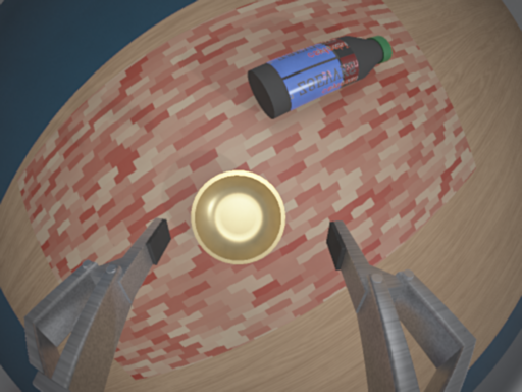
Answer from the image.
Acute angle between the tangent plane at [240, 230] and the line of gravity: 90 deg
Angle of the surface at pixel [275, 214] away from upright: 36 deg
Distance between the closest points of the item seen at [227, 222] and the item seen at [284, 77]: 5 cm
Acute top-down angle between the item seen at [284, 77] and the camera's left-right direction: 29 deg
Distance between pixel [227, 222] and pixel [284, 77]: 13 cm
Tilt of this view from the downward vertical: 4 deg
